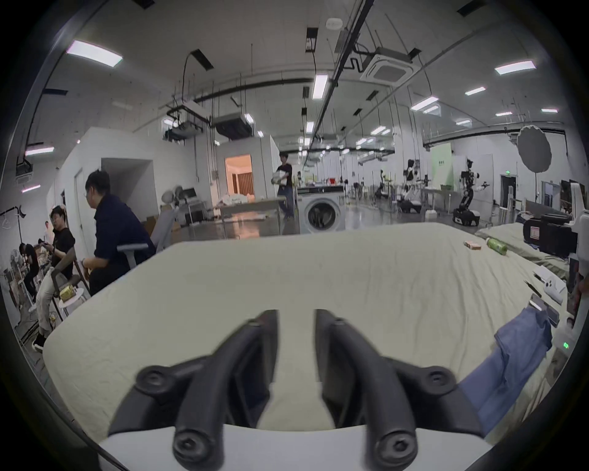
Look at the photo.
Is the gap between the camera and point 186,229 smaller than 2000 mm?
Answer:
No.
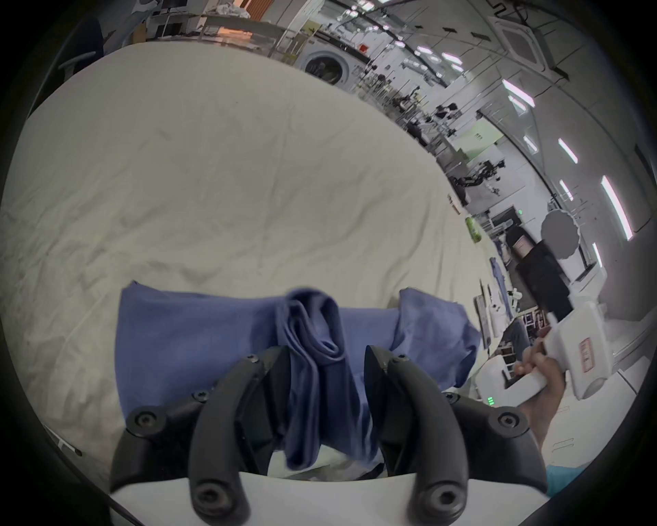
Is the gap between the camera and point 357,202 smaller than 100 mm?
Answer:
No.
